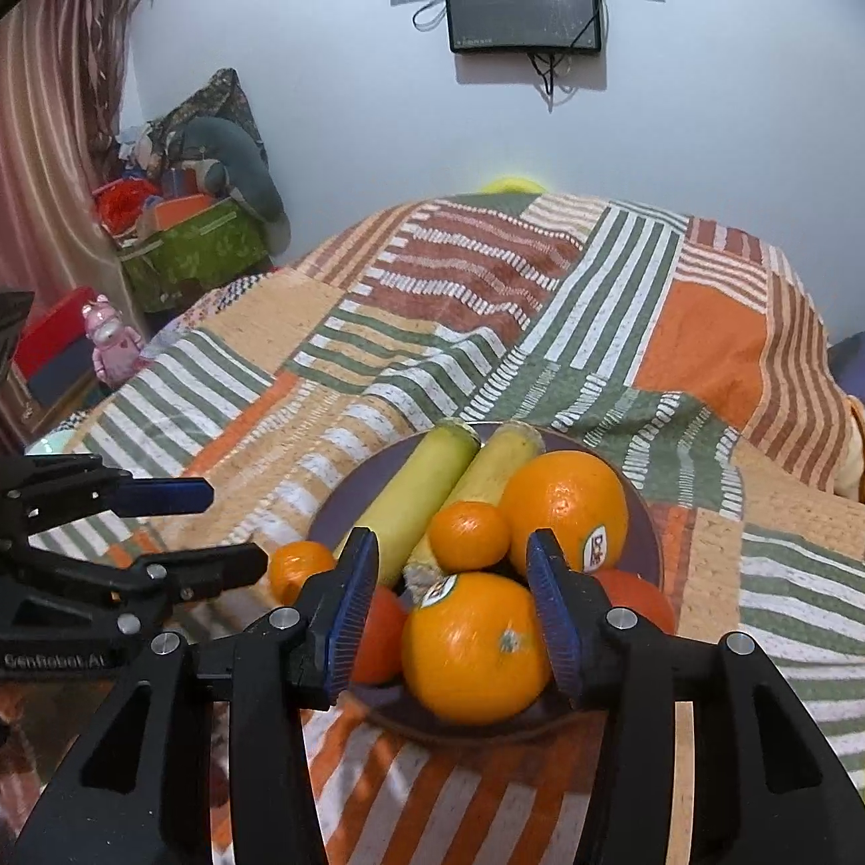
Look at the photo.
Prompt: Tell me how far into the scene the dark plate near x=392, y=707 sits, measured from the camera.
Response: 15.5 cm, roughly.

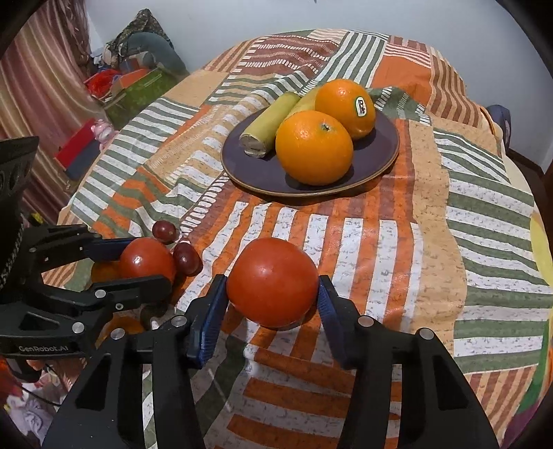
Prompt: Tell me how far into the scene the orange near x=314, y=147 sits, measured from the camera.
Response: 14.4 cm, roughly.

